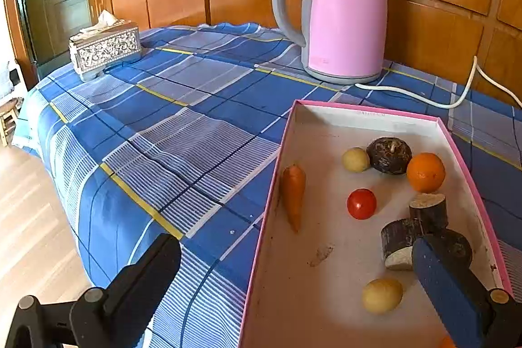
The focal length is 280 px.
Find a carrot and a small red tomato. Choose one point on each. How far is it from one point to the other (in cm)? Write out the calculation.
Carrot: pixel (293, 196), depth ≈ 23.2 cm
Small red tomato: pixel (361, 204), depth ≈ 22.1 cm
Gap in the image plane ≈ 5.6 cm
Depth gap = 23.2 − 22.1 = 1.1 cm
Distance = √(gap in the image plane² + depth gap²) = √(5.6² + 1.1²) = 5.7 cm
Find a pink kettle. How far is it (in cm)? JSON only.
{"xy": [345, 11], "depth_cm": 37.2}
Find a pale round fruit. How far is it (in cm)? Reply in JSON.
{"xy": [355, 160], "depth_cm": 26.5}
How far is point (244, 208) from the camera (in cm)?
23.7
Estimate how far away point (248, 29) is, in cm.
69.8
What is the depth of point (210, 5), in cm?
74.6
